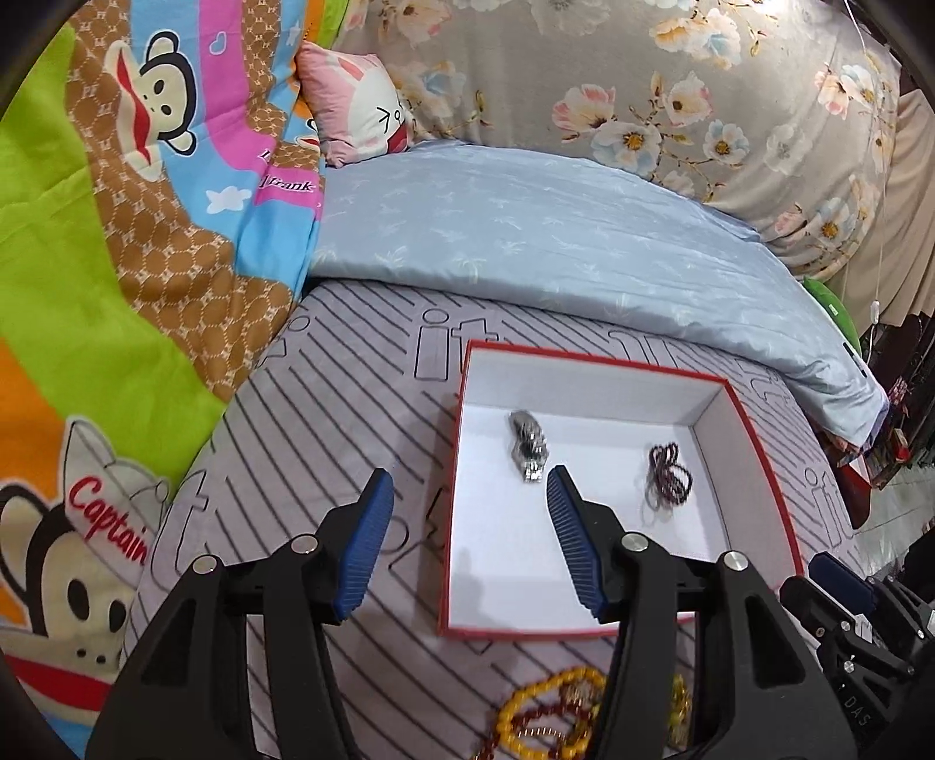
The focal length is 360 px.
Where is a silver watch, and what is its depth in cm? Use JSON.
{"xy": [529, 447], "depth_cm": 24.9}
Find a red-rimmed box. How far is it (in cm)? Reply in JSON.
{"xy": [754, 444], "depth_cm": 20.9}
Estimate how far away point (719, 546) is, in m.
0.208
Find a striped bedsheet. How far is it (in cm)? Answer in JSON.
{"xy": [327, 432], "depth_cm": 25.0}
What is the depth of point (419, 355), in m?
0.323
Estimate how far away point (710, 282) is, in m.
0.498
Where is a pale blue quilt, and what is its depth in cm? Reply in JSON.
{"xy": [555, 234], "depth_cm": 49.8}
